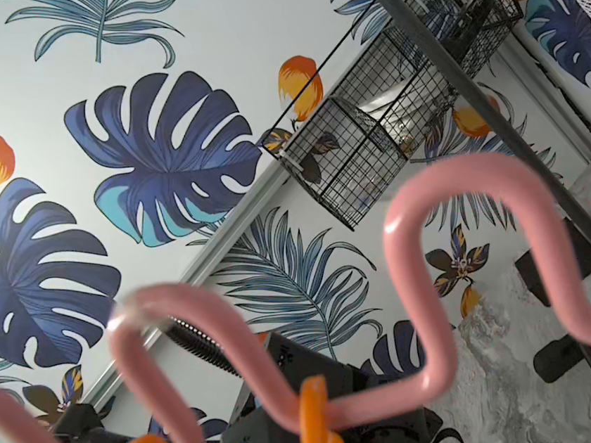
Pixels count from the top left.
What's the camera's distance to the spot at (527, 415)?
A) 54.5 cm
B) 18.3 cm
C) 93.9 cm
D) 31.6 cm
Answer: A)
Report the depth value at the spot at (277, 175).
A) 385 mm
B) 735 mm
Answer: B)
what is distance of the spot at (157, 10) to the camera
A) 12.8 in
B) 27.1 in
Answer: B)
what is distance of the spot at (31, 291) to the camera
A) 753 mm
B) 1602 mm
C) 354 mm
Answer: A)
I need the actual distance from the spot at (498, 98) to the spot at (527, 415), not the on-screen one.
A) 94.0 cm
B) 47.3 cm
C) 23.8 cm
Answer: B)
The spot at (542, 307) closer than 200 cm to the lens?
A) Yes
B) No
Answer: A)
